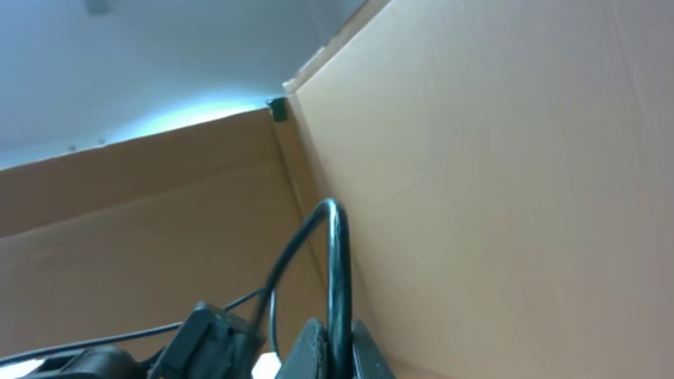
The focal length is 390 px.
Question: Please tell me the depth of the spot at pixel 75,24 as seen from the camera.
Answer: Approx. 214.9 centimeters

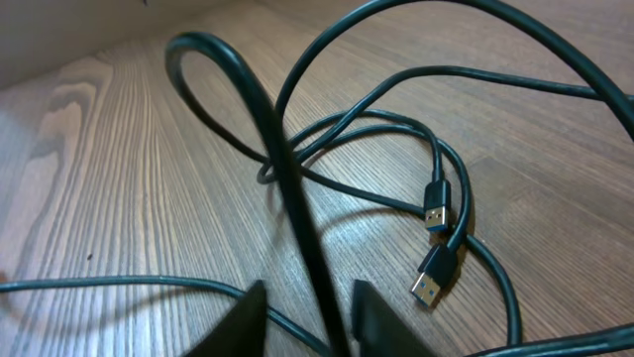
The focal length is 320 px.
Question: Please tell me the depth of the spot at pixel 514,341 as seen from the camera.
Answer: Approx. 14.2 centimeters

